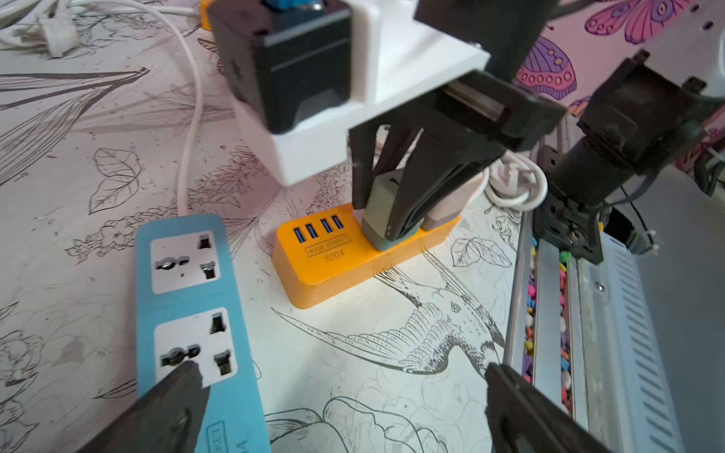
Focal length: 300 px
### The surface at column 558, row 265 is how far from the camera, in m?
0.314 metres

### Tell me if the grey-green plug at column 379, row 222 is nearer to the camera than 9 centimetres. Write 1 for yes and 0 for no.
0

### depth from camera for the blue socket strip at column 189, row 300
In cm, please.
15.3 centimetres

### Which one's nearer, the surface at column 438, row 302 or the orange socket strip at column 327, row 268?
the orange socket strip at column 327, row 268

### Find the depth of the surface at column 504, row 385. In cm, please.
9.2 centimetres

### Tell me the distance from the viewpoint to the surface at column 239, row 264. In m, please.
0.206 metres

